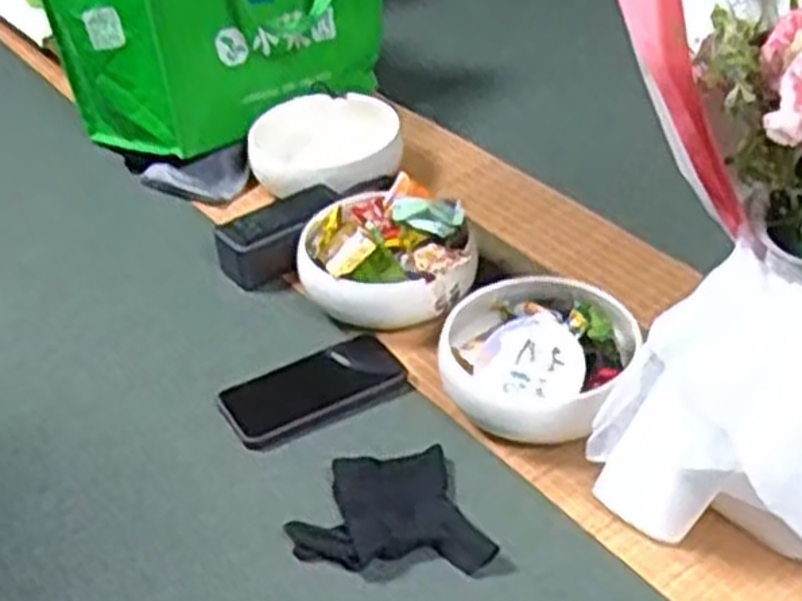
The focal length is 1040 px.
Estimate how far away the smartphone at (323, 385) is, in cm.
85.7
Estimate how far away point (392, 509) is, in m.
0.74
